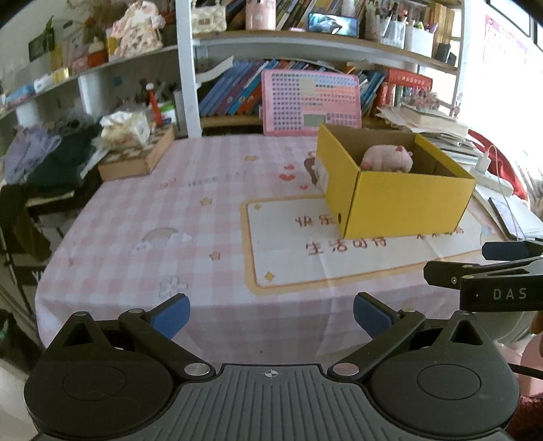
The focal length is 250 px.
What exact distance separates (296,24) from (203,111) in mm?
424

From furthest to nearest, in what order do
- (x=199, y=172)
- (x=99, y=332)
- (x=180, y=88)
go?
(x=180, y=88) → (x=199, y=172) → (x=99, y=332)

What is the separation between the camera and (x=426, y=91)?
728 millimetres

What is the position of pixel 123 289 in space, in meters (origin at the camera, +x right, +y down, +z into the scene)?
(-0.206, 0.076, 0.301)

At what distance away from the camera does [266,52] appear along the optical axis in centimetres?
76.6

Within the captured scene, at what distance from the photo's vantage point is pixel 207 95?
72.0cm

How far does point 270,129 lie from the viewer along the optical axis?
2.338ft

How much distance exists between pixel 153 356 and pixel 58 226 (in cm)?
75.9

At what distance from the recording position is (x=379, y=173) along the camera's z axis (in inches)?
11.96

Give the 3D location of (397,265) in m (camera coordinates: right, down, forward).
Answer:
(0.183, 0.046, 0.340)

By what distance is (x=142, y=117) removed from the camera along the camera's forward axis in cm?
57.0

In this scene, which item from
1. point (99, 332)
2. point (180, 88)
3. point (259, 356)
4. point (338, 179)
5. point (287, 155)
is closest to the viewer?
point (99, 332)

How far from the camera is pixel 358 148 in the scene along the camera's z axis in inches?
19.58

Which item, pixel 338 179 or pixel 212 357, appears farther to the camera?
pixel 338 179

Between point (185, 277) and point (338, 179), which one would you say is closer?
point (185, 277)

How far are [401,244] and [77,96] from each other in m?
1.180

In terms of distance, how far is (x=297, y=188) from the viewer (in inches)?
19.31

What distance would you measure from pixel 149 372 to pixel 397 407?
62 mm

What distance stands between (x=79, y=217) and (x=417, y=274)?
637mm

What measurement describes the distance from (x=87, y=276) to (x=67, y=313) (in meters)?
0.072

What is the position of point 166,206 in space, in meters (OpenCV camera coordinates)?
(-0.201, -0.054, 0.448)

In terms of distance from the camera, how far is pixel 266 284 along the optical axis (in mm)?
318

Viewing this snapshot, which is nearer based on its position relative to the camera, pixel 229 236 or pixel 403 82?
pixel 229 236
